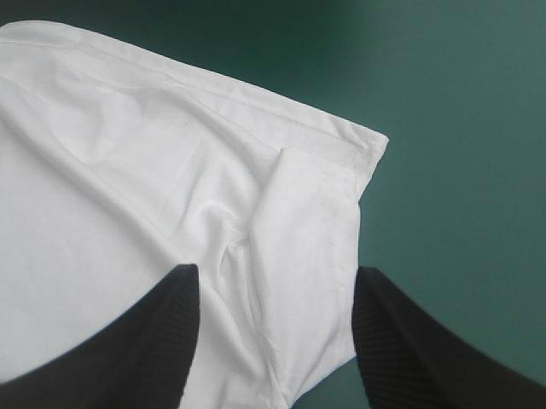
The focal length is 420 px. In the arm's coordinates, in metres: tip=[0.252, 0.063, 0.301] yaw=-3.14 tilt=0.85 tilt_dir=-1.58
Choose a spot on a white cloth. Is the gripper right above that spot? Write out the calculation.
White cloth: pixel (147, 162)
Where the gripper would land: (266, 364)
Error right in the picture ≈ -0.115 m
Error up in the picture ≈ 0.170 m
Picture right, in the arm's axes = (cos(yaw), sin(yaw)) = (cos(-3.14), sin(-3.14)) = (-1.000, -0.002)
Picture up, in the arm's axes = (-sin(yaw), cos(yaw)) = (0.002, -1.000)
Move = error right × picture right + error up × picture up = -0.115 × (-1.000, -0.002) + 0.170 × (0.002, -1.000) = (0.115, -0.170) m
New position = tip + move = (0.252, 0.063) + (0.115, -0.170) = (0.367, -0.107) m
Distance to move = √(0.115² + (-0.170)²) = 0.205 m
Lined up (within 0.02 m)? 0.205 ≥ 0.02, so no
